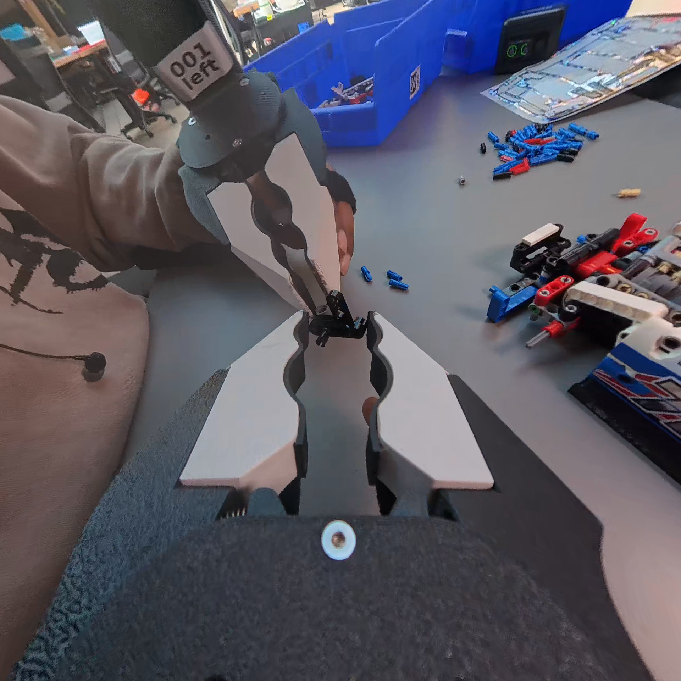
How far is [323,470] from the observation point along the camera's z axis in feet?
0.537

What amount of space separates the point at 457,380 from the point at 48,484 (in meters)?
0.220

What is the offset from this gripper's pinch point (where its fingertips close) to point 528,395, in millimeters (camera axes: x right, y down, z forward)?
(106, 45, 9)

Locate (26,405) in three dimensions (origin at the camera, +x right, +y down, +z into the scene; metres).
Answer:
(-0.187, 0.039, 0.170)

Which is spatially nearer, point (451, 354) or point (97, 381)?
point (451, 354)

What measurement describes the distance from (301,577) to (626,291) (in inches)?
7.63

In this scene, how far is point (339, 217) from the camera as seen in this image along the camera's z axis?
0.621 feet

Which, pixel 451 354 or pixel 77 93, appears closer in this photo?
pixel 451 354

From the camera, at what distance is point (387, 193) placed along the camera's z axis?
0.319 m

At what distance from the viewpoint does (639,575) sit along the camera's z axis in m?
0.112

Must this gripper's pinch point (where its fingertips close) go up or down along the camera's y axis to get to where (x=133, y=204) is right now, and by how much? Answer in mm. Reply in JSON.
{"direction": "up", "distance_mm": 123}

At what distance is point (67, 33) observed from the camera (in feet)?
11.643

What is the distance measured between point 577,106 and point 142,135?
4.973m

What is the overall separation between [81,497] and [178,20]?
0.259 m

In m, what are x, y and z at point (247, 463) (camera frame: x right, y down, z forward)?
(-0.022, 0.028, 0.066)

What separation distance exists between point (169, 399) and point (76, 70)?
5065 mm

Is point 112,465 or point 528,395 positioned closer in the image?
point 528,395

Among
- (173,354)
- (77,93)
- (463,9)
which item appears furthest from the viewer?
(77,93)

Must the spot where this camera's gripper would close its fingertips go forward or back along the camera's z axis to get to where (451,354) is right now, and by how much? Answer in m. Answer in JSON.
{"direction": "forward", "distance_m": 0.035}

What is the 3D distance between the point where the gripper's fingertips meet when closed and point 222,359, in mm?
127

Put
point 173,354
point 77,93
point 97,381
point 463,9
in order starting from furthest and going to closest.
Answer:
point 77,93 → point 463,9 → point 173,354 → point 97,381

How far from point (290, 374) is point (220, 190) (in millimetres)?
139

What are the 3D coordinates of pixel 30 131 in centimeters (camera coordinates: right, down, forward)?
(-28.6, -19.3, 26.3)

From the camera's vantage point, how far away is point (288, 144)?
0.538ft

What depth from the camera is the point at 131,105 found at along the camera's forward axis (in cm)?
350.8

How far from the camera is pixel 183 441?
7.1 cm

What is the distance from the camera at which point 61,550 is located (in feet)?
0.494
